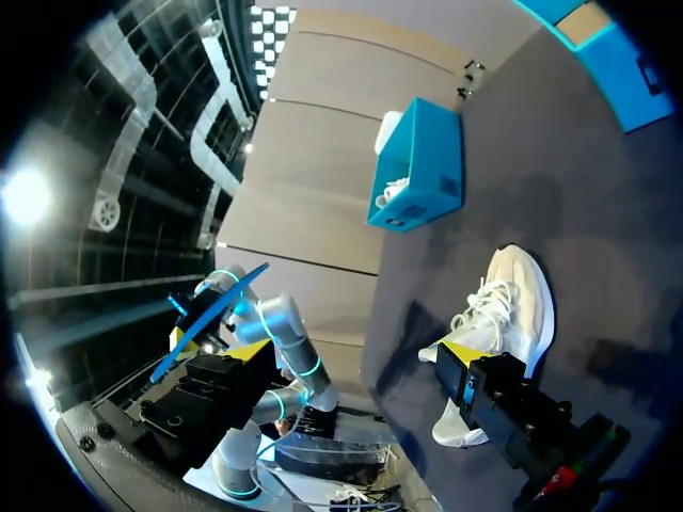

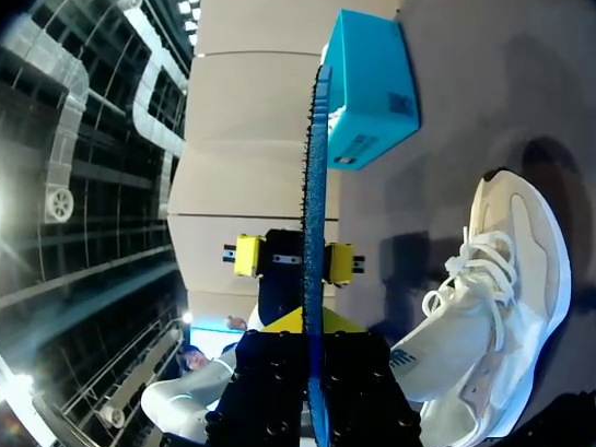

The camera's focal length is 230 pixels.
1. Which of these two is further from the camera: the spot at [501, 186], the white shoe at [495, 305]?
spot at [501, 186]
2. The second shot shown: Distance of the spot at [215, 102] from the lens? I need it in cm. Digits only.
163.3
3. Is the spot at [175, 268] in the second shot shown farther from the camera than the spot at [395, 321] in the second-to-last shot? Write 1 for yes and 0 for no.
1
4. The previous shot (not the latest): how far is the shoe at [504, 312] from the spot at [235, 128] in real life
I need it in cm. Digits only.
698.7
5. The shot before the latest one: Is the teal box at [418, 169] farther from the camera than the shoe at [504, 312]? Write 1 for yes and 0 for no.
1
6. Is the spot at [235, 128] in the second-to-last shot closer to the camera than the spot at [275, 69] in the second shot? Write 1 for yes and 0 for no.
0
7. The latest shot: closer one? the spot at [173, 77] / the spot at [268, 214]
spot at [268, 214]
